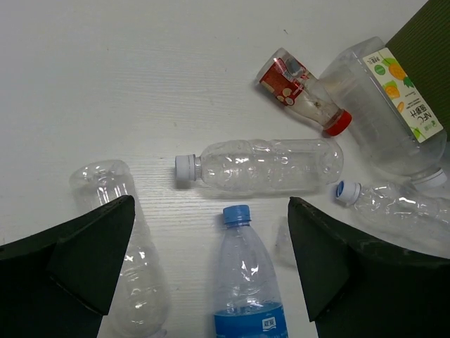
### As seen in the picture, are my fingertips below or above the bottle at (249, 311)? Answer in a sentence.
In the picture, the fingertips are above the bottle at (249, 311).

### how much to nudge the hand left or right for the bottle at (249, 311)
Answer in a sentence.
I need to move sideways to line up with the bottle at (249, 311), and the move is 36 millimeters right.

